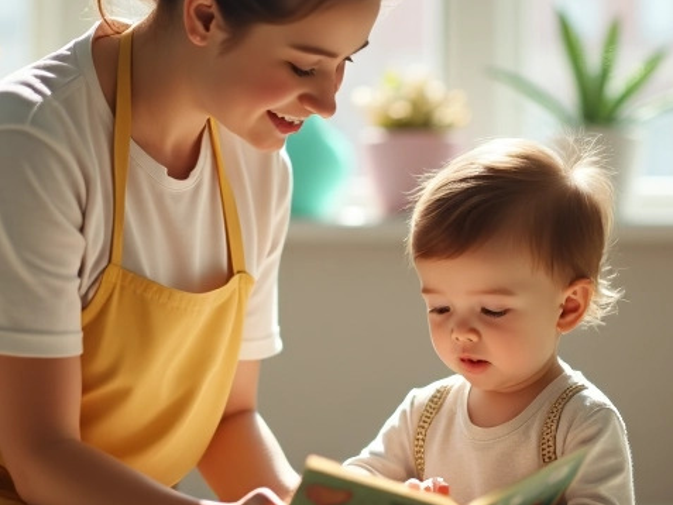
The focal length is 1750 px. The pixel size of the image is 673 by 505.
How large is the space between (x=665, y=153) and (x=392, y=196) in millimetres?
608

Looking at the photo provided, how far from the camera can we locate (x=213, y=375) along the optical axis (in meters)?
1.68

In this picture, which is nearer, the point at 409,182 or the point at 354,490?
the point at 354,490

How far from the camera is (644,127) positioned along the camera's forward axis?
11.2 ft

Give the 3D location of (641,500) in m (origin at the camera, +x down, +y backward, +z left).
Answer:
(0.46, -3.23, -0.56)

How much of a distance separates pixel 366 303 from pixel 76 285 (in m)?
1.71

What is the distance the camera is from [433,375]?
3.19m

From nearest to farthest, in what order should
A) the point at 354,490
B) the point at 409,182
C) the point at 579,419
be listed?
the point at 354,490, the point at 579,419, the point at 409,182

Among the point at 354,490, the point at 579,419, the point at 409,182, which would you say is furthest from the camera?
the point at 409,182

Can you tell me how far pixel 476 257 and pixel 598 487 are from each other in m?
0.24

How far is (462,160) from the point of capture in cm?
171

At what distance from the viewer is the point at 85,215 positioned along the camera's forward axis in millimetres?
1559

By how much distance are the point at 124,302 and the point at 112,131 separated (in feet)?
0.51

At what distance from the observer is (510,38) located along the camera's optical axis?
336cm

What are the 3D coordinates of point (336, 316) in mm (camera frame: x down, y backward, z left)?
(116, -3178, 0)

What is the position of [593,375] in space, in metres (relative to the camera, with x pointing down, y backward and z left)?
(0.22, -3.19, -0.47)

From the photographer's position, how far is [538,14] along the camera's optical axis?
340cm

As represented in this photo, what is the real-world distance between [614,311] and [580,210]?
5.11 feet

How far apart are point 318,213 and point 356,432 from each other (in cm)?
40

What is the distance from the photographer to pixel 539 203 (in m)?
1.63

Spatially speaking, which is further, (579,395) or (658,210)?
(658,210)

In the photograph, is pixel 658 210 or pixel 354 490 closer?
pixel 354 490

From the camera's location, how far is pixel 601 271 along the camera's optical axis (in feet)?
5.71
